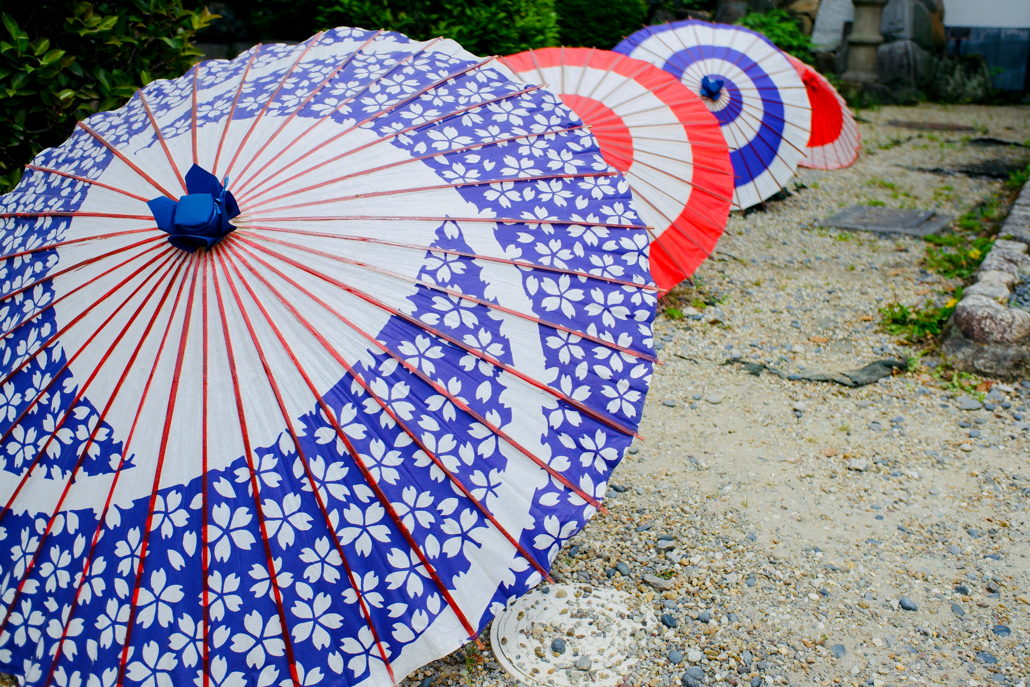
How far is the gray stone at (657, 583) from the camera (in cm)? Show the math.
Opposite edges: (641, 577), (672, 588)
Actual span ≈ 10.6 cm
Apparent span = √((672 - 641)² + (588 - 577)²) = 33 px
Focal length ≈ 700 px
Distance from the camera = focal length · actual span / apparent span = 700 · 10.6 / 33 = 224.8 cm
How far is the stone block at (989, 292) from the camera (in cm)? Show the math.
Opposite edges: (963, 289), (1009, 296)
Actual span ≈ 24.7 cm
Apparent span = √((1009 - 963)² + (296 - 289)²) = 47 px
Distance from the camera = focal length · actual span / apparent span = 700 · 24.7 / 47 = 367.9 cm
